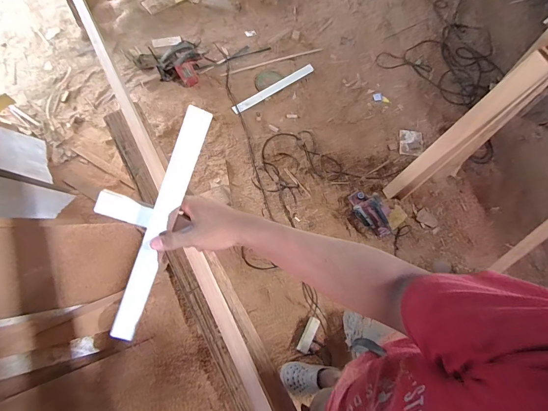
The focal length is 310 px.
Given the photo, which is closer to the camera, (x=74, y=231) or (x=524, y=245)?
(x=524, y=245)

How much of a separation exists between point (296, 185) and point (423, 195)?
721 mm

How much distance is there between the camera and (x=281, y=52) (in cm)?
214.8

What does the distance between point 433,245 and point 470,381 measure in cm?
158.4

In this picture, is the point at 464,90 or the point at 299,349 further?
the point at 464,90

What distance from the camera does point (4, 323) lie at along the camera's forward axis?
1114mm

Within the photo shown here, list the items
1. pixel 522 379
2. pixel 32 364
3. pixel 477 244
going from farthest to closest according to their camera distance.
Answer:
pixel 477 244, pixel 32 364, pixel 522 379

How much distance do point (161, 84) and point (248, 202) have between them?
98.4cm

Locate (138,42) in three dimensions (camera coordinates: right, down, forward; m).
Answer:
(-0.906, -1.089, 2.076)

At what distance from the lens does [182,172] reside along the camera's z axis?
0.46 metres

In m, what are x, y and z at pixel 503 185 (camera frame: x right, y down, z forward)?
(1.339, -0.119, 1.815)

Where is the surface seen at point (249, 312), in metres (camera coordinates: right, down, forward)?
(-0.116, 0.499, 1.454)

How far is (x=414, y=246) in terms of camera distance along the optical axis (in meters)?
1.67

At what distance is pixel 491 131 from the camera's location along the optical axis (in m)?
1.30

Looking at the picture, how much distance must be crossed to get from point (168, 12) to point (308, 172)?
1511 mm

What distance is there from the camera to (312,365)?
53.26 inches

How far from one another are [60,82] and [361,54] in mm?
1943

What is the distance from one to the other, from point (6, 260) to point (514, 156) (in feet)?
8.69

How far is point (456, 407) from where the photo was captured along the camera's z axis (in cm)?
25.8

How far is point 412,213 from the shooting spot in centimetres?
170.9

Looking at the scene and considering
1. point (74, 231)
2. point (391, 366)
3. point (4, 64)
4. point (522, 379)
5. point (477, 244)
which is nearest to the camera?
point (522, 379)

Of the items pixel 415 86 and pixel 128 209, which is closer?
pixel 128 209

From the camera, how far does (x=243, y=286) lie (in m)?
1.49
